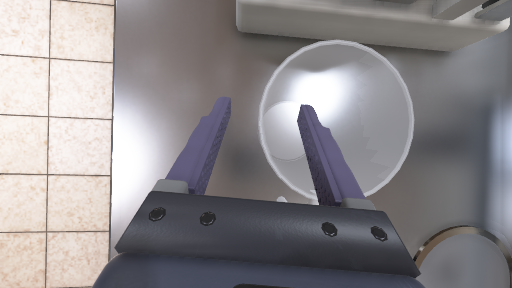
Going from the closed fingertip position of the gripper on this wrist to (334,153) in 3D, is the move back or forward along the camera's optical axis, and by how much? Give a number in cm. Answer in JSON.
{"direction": "back", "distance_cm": 6.0}

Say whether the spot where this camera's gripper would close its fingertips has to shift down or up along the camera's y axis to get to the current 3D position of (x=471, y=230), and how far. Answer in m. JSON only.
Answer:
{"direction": "down", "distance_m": 0.177}

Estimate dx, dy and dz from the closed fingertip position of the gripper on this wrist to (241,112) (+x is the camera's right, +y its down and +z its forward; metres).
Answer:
(-0.029, -0.017, 0.118)

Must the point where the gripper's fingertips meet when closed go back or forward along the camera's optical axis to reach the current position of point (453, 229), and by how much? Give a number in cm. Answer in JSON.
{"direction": "forward", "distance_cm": 15.2}

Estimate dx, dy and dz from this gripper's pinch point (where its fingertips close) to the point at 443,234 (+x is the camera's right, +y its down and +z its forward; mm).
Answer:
(305, 181, 151)

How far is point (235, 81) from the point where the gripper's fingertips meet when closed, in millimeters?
137

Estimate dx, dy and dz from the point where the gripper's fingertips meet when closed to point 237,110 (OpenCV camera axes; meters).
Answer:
(-0.035, -0.020, 0.117)

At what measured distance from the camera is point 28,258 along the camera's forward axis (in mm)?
1074

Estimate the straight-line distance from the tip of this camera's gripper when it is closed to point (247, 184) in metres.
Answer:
0.15

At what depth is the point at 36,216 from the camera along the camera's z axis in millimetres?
1073

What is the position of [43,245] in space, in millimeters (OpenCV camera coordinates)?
(-1212, 579, 1080)

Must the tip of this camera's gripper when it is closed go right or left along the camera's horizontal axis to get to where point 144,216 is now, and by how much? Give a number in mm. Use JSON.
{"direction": "left", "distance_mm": 41}

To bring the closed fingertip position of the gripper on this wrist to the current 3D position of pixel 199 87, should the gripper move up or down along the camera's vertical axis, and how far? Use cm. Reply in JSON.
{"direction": "up", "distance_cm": 5.2}

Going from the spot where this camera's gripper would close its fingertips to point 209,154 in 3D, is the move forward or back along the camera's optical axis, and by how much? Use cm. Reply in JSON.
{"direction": "back", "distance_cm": 6.5}

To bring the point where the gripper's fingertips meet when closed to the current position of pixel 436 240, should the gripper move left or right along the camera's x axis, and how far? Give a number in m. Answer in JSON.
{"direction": "right", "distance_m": 0.292}

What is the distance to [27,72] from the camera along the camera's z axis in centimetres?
105.4

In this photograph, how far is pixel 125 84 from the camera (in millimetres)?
266

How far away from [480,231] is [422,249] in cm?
11.0
